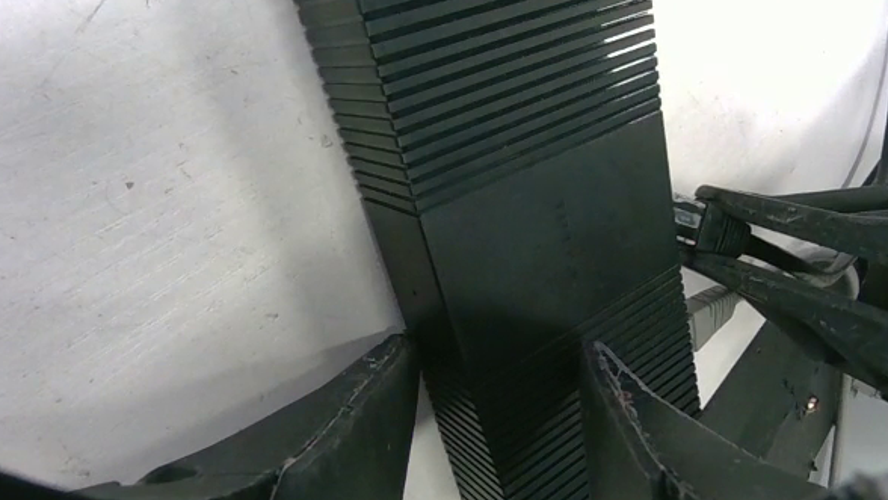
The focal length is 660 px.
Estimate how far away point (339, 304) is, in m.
0.14
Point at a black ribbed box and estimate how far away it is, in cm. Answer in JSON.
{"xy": [476, 8], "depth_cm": 11.4}
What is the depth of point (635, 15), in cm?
13.8
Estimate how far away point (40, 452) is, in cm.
10.3
